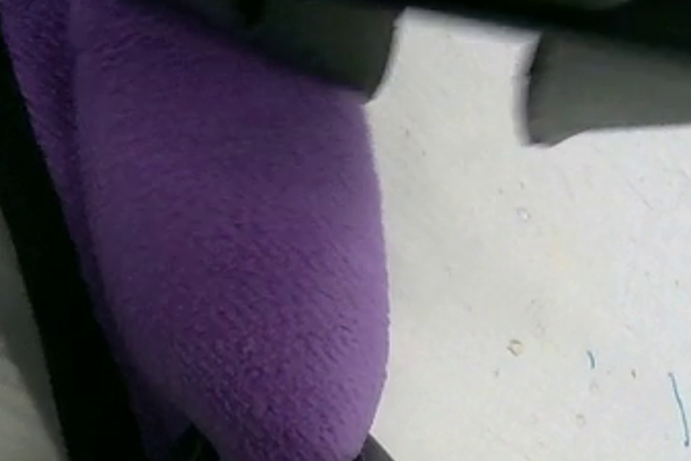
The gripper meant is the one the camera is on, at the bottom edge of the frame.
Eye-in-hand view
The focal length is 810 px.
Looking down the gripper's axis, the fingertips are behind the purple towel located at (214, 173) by 1.8 centimeters.
